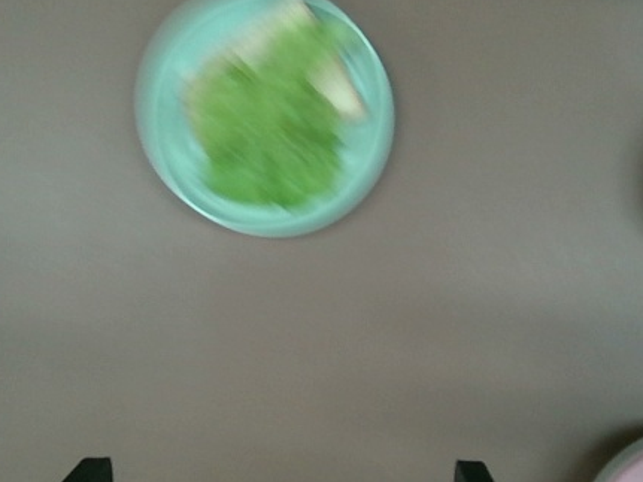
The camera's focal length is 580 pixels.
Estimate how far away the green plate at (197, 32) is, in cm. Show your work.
Physical span ~ 22.2 cm
Opposite edges: (172, 15), (359, 202)
Apparent span = sqrt((359 - 172)**2 + (202 - 15)**2) = 264 px
Distance from the camera = focal length * physical span / apparent span = 580 * 22.2 / 264 = 48.8 cm
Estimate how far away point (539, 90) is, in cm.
49.2
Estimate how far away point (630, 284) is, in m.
0.500
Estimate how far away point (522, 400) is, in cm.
50.3
